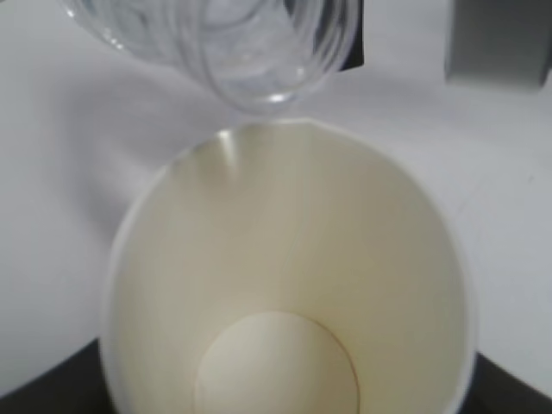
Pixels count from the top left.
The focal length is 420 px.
Tell me how far it is between the spot at (x=126, y=56) and the spot at (x=30, y=291). Measure in meters. Tell me briefly. -> Somewhere around 0.190 metres.
Taking 0.3 metres as the threshold, is the spot at (x=78, y=272) beyond it from the camera? -> no
the depth at the spot at (x=46, y=21) (meters)? Answer in a sentence. -> I'd estimate 0.352 metres.
What is the distance between the camera and the spot at (x=30, y=291) (meters)? Tell me briefly. -> Estimated at 0.207 metres.
Is the spot at (x=87, y=332) less than 0.1 metres out from the lens? -> no
Camera-to-spot at (x=126, y=56) range (meters)? Tell me briefly. -> Looks like 0.322 metres.
What is the distance between the camera and the spot at (x=25, y=245) (meters)? Tell me briefly. -> 0.222 metres, roughly.
